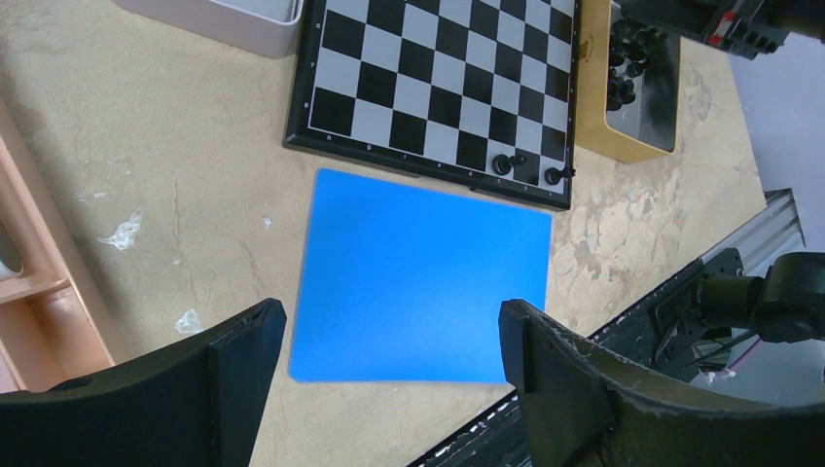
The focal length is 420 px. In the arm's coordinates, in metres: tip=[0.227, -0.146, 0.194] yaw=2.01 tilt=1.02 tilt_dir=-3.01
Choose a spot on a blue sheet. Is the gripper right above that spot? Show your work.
Blue sheet: pixel (419, 257)
Where the gripper would land: (297, 296)
Gap right in the picture ≈ 0.097 m
Gap up in the picture ≈ 0.033 m
Picture right, in the arm's axes = (cos(yaw), sin(yaw)) = (cos(2.01), sin(2.01)) = (-0.425, 0.905)
Picture up, in the arm's axes = (-sin(yaw), cos(yaw)) = (-0.905, -0.425)
Move = gap right · picture right + gap up · picture up = 0.097 · (-0.425, 0.905) + 0.033 · (-0.905, -0.425) = (-0.071, 0.074) m
Target = tip + move = (0.227, -0.146) + (-0.071, 0.074) = (0.156, -0.072) m
Length of the move = √((-0.071)² + 0.074²) = 0.103 m
Lined up (within 0.02 m)? 0.103 ≥ 0.02, so no
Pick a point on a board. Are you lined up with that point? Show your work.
Board: pixel (434, 89)
Where the gripper would land: (297, 296)
Gap right in the picture ≈ 0.101 m
Gap up in the picture ≈ 0.173 m
Picture right, in the arm's axes = (cos(yaw), sin(yaw)) = (cos(2.01), sin(2.01)) = (-0.425, 0.905)
Picture up, in the arm's axes = (-sin(yaw), cos(yaw)) = (-0.905, -0.425)
Move = gap right · picture right + gap up · picture up = 0.101 · (-0.425, 0.905) + 0.173 · (-0.905, -0.425) = (-0.199, 0.018) m
Target = tip + move = (0.227, -0.146) + (-0.199, 0.018) = (0.028, -0.128) m
Length of the move = √((-0.199)² + 0.018²) = 0.200 m
Lined up (within 0.02 m)? 0.200 ≥ 0.02, so no
